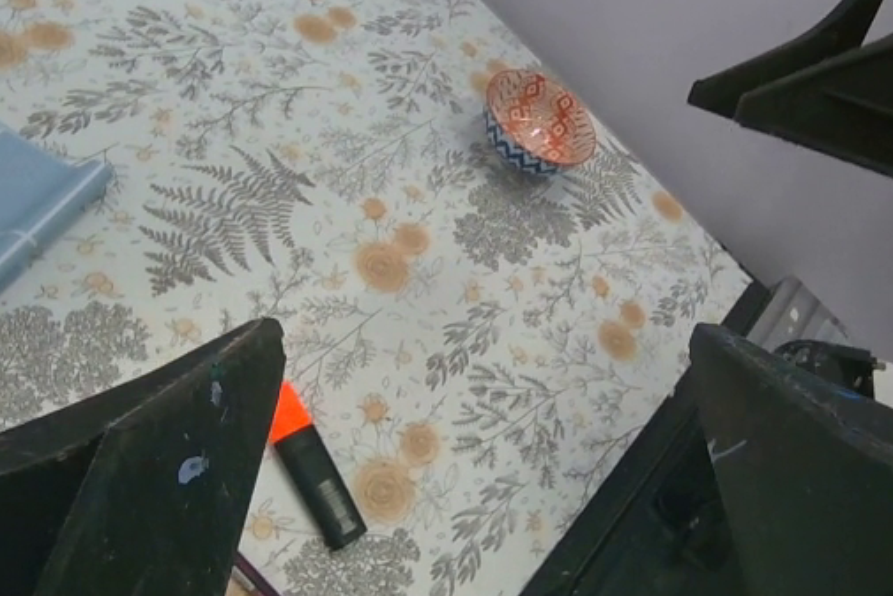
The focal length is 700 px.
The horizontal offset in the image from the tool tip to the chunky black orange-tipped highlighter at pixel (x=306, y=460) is 11 cm to the left.
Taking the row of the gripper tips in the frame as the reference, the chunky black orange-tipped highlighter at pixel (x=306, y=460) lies below it.
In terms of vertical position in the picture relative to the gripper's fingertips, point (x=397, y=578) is further down.
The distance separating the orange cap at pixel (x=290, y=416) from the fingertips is 31 cm.
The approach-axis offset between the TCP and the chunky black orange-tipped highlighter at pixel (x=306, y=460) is 9 cm.
